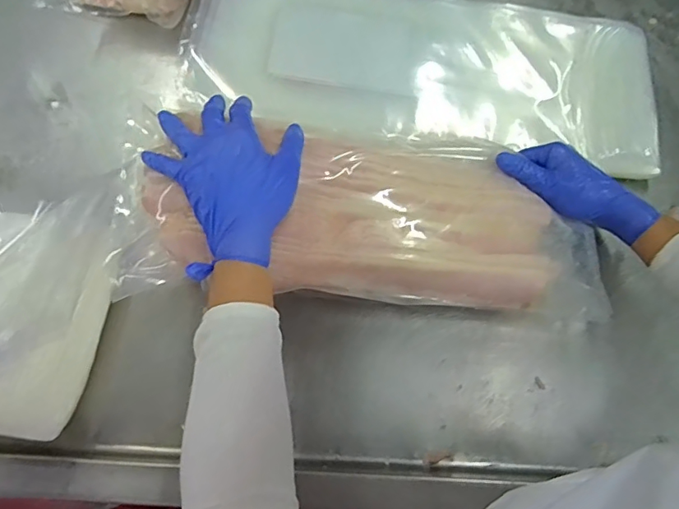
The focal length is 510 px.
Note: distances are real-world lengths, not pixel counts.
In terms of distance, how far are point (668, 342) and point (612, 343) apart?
51mm

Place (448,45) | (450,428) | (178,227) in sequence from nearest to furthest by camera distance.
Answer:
(178,227)
(450,428)
(448,45)

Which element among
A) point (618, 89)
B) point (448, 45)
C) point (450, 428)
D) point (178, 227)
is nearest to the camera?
point (178, 227)

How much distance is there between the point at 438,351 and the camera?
1.630 ft

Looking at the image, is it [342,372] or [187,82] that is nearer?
[342,372]

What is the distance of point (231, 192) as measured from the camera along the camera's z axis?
1.302ft

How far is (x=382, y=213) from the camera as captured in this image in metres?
0.442

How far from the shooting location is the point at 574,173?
0.471m

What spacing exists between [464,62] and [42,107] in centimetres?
48.5

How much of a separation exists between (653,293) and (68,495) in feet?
1.888

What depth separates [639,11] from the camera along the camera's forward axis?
1.995 feet

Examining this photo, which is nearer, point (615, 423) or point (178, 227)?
point (178, 227)

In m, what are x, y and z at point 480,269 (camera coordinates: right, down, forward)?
(0.123, 0.014, 0.436)

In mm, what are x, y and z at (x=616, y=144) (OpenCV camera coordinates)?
(291, -115, 526)

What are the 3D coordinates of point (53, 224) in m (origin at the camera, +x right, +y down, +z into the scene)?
(-0.272, -0.028, 0.495)

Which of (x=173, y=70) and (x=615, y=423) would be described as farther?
(x=173, y=70)

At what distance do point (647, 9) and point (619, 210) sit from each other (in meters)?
0.319

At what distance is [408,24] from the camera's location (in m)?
0.592

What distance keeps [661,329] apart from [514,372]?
0.507ft

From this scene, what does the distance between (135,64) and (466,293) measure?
0.452m

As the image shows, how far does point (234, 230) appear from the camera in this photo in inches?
15.34

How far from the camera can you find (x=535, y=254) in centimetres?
44.1

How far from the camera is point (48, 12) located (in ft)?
2.076
